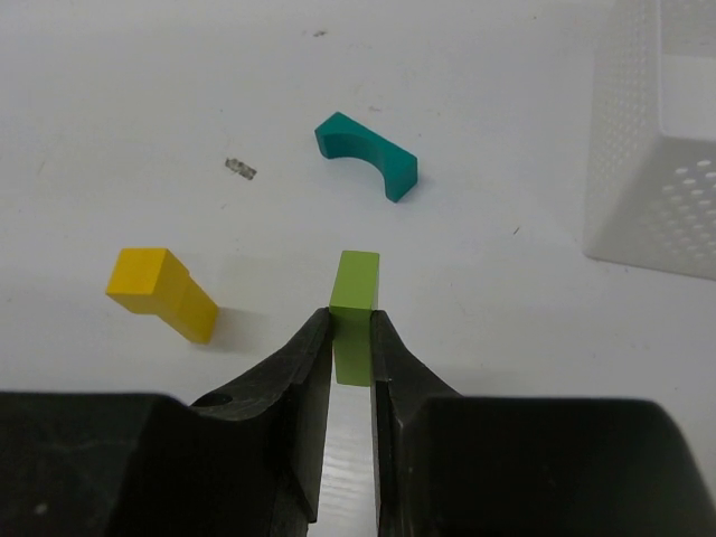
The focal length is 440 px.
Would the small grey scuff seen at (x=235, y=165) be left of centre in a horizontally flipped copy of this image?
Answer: no
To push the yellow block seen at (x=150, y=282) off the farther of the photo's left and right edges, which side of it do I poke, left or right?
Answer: left
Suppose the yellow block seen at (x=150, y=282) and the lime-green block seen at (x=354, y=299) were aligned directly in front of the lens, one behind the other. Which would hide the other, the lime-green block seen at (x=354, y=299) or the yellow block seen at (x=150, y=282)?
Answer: the lime-green block
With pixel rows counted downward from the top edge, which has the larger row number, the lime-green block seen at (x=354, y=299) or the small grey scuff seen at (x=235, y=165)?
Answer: the lime-green block
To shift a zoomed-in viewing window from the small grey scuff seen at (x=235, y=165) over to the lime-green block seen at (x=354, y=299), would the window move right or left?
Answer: right
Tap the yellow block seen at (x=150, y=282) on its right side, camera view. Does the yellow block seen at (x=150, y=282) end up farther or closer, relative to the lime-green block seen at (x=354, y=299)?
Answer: farther
